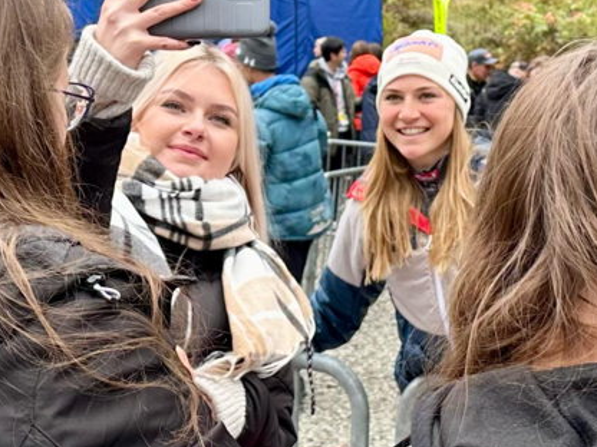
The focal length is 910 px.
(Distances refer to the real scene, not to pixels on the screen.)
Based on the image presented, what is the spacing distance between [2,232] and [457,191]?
80.7 inches

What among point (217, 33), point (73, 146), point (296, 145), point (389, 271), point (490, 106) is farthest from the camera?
point (490, 106)

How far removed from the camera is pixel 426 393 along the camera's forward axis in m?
1.54

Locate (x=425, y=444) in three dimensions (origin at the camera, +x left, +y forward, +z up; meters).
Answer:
(-0.19, 1.36, -0.33)

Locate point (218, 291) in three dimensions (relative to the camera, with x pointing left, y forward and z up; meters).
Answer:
(0.21, 2.37, -0.18)

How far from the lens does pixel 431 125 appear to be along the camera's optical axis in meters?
3.21

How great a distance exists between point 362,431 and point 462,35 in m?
19.3

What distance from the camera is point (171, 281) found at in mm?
2043

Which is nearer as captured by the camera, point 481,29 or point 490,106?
point 490,106

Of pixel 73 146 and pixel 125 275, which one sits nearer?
pixel 125 275

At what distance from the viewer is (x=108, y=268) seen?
1291 millimetres

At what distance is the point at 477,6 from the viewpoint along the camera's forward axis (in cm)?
2139

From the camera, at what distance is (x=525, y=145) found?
1.44 metres

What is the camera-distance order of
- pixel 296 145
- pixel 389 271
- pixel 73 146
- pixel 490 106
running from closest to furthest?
1. pixel 73 146
2. pixel 389 271
3. pixel 296 145
4. pixel 490 106

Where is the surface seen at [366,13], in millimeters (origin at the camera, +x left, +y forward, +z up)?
(-1300, 17335, 4008)

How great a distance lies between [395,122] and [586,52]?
5.67 feet

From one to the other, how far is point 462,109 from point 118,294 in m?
2.30

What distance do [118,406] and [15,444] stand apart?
5.8 inches

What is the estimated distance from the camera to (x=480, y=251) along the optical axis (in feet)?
5.08

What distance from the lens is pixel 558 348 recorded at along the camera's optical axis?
139 cm

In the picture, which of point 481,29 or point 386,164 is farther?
point 481,29

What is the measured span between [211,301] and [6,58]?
1085 mm

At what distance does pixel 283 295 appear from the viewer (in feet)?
7.90
